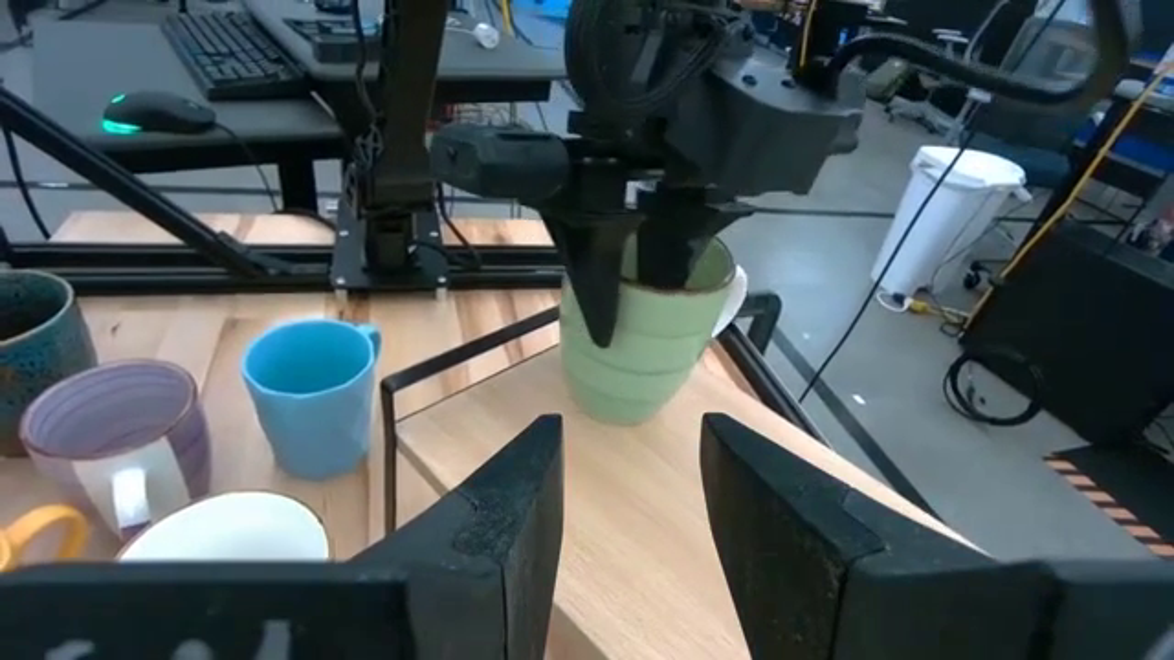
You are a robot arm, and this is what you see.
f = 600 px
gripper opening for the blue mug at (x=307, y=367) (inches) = 3.3
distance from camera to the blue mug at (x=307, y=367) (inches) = 18.5
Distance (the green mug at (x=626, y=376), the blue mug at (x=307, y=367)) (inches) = 11.2
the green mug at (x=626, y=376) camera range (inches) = 12.6
